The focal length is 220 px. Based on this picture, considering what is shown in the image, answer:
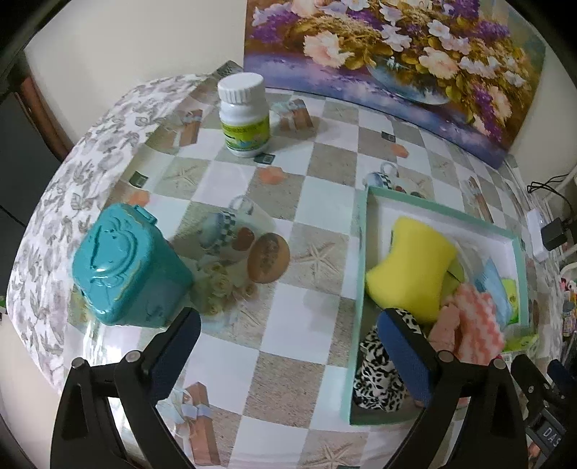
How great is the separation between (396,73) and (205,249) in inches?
16.18

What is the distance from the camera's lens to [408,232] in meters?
0.19

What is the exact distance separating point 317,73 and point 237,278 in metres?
0.37

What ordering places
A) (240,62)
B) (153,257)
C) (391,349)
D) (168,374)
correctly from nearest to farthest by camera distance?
(168,374)
(391,349)
(153,257)
(240,62)

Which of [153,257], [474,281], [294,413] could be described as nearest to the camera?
[153,257]

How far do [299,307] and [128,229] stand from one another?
0.516ft

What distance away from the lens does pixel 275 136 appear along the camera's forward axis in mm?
284

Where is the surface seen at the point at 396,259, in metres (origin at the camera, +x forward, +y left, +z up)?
(0.176, -0.095, -0.010)

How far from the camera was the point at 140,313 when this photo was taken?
5.26 inches

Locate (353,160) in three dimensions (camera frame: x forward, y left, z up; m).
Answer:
(0.270, -0.088, 0.117)

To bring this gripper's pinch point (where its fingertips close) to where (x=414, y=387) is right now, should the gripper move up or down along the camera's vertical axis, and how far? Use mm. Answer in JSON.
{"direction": "down", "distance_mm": 19}

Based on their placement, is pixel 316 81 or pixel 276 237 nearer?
pixel 276 237

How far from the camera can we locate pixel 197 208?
0.23 meters

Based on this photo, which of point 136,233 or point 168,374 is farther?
point 136,233

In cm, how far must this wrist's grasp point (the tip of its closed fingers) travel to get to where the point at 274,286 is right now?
7.4

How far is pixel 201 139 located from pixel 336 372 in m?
0.34

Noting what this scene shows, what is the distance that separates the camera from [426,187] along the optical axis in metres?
0.26

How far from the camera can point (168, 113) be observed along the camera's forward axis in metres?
0.31

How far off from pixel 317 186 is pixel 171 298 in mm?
195

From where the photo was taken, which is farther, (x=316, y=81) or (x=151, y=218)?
(x=316, y=81)

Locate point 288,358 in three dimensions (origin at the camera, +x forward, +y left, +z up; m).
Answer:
(0.179, -0.001, -0.098)

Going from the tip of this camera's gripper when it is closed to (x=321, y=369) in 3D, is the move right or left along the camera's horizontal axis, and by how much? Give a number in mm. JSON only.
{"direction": "right", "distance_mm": 31}

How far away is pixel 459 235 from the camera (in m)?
0.23

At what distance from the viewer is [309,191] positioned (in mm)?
247

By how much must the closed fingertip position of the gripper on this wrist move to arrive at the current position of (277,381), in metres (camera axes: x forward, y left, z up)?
(0.039, 0.009, -0.083)

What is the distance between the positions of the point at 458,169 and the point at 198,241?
16.28 inches

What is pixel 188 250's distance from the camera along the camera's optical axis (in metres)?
0.21
